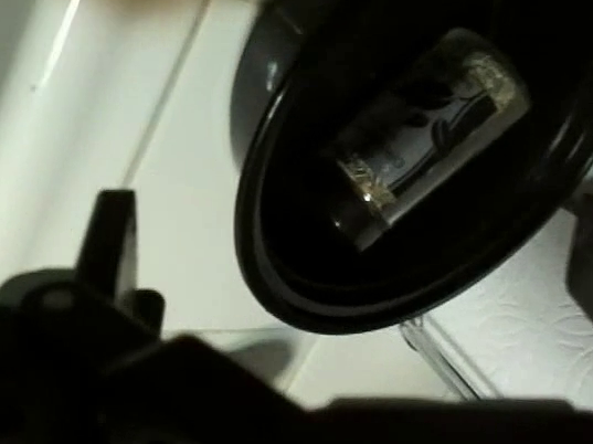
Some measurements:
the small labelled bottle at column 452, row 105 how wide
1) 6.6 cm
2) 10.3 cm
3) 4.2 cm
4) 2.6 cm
3
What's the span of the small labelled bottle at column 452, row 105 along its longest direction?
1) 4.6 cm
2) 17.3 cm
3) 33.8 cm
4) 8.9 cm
4
